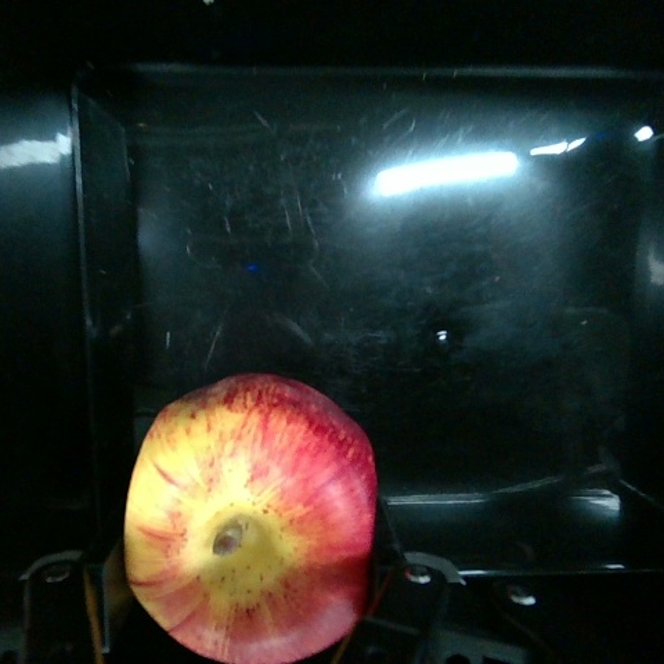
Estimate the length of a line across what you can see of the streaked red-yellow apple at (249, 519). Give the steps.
Real span ≈ 5.9 cm
Edge pixels: (126, 510), (373, 528)
Span in pixels = √((373 - 126)² + (528 - 510)²) = 248 px
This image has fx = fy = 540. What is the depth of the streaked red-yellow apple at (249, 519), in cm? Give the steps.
Distance from the camera = focal length × real span / span in pixels = 540 × 5.9 / 248 = 12.8 cm
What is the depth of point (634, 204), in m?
0.221
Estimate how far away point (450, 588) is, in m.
0.110
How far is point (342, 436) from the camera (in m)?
0.130
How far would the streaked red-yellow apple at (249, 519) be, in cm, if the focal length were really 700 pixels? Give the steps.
Distance from the camera = focal length × real span / span in pixels = 700 × 5.9 / 248 = 16.7 cm
